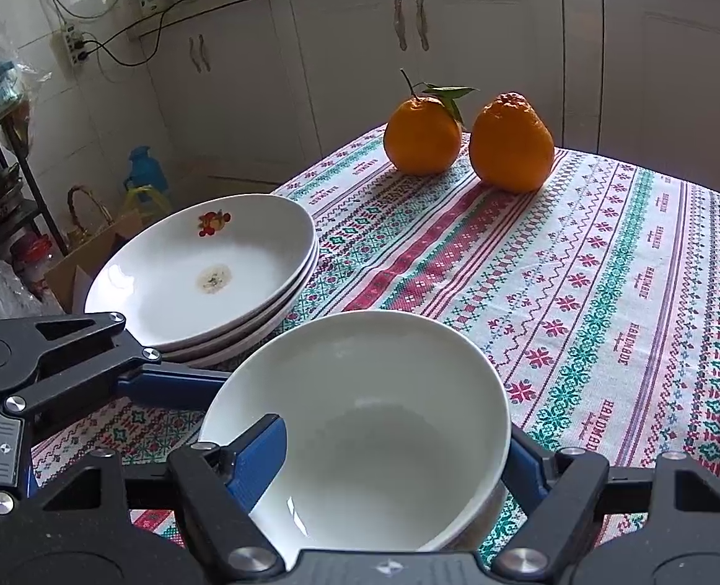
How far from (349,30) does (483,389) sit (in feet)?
3.945

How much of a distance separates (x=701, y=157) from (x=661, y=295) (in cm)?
78.0

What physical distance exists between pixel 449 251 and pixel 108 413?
0.280 meters

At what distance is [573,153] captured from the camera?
18.18 inches

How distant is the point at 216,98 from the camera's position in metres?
1.520

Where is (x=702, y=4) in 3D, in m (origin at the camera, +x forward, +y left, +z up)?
(0.577, -0.650, 0.583)

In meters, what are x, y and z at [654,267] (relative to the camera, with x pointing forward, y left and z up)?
(0.306, -0.227, 0.023)

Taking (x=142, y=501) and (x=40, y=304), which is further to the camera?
(x=40, y=304)

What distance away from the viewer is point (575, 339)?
0.265 m

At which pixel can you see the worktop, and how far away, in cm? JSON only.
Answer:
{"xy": [622, 279], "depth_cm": 30.1}

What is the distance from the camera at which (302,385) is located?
168 mm

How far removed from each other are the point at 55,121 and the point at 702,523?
192.2 cm

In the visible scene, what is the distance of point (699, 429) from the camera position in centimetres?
19.3

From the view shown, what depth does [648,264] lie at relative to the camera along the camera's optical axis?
309 mm

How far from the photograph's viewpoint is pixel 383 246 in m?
0.374

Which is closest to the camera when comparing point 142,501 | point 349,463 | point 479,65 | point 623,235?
point 142,501

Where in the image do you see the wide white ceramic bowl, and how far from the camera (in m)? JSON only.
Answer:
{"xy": [380, 427], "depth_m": 0.162}

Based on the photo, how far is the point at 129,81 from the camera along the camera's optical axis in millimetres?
1560

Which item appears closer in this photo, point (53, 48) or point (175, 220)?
point (175, 220)
